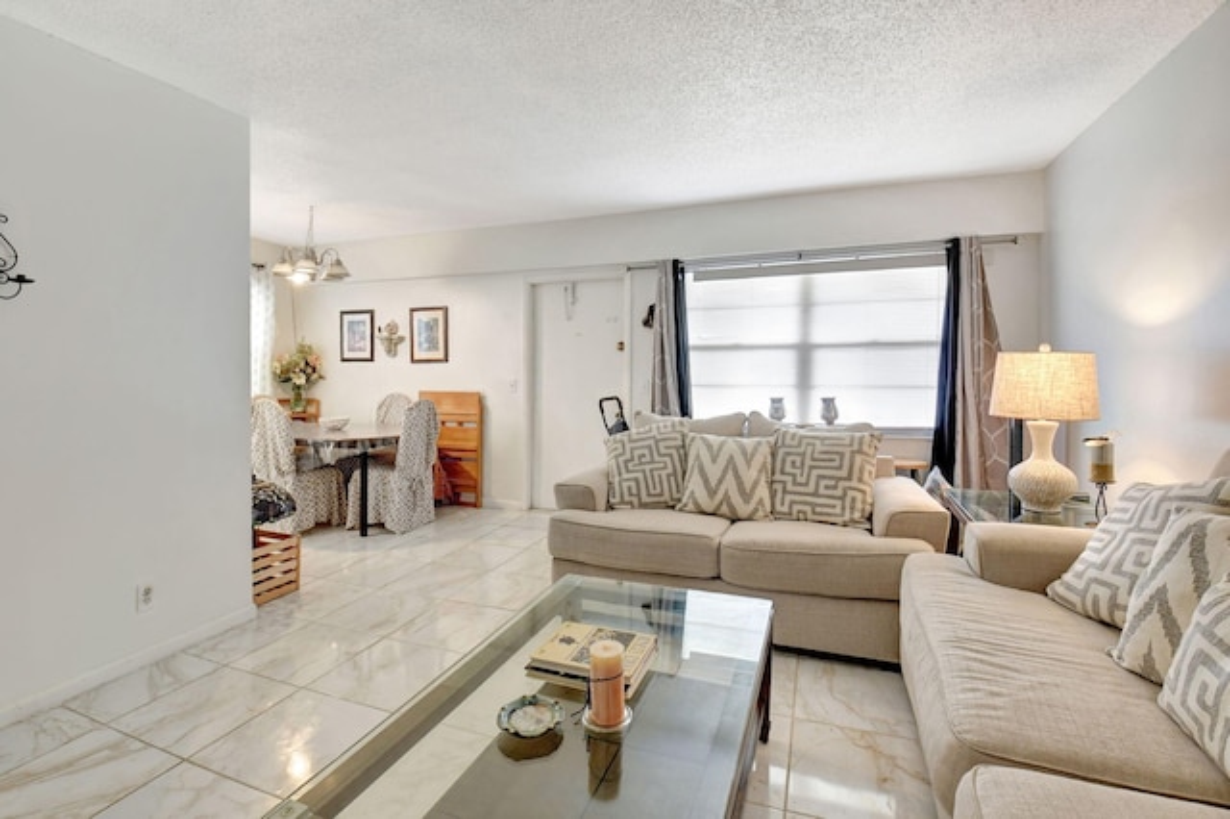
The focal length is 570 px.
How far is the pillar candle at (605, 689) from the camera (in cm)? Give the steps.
Edges: (607, 639), (607, 728)
Real size ~ 20.1 cm
Apparent size = 728 - 639 = 89 px
Depth = focal length * real size / apparent size = 570 * 20.1 / 89 = 128.7 cm
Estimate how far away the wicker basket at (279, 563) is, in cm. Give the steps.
Edges: (262, 529), (261, 605)
Real size ~ 39.9 cm
Apparent size = sqrt((262 - 261)**2 + (605 - 529)**2) = 76 px
Depth = focal length * real size / apparent size = 570 * 39.9 / 76 = 299.2 cm
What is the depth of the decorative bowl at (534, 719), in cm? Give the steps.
Edges: (496, 716), (563, 715)
Real size ~ 15.2 cm
Apparent size = sqrt((563 - 496)**2 + (716 - 715)**2) = 67 px
Depth = focal length * real size / apparent size = 570 * 15.2 / 67 = 129.3 cm
